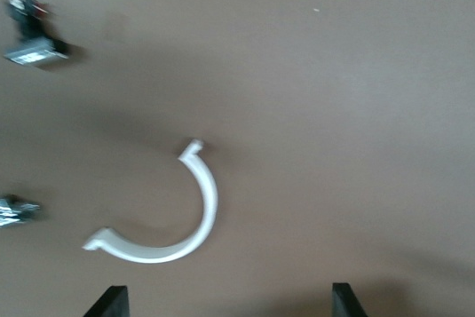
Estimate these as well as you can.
Fingertips: closer than 13 centimetres to the white curved strip near (106, 240)?
No.
